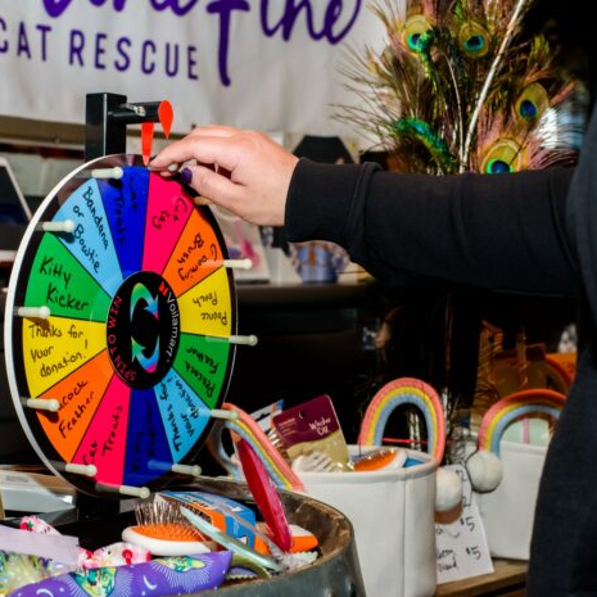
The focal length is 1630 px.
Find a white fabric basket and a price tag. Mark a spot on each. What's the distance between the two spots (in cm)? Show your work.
White fabric basket: pixel (512, 501), depth ≈ 234.0 cm
Price tag: pixel (462, 539), depth ≈ 226.6 cm
Difference across the image ≈ 9.3 cm
Depth difference = 234.0 - 226.6 = 7.4 cm
Straight-line distance = √(difference across the image² + depth difference²) = √(9.3² + 7.4²) = 11.9 cm
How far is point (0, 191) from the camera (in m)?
2.692
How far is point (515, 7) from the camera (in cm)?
237.1
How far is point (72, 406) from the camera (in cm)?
166.1
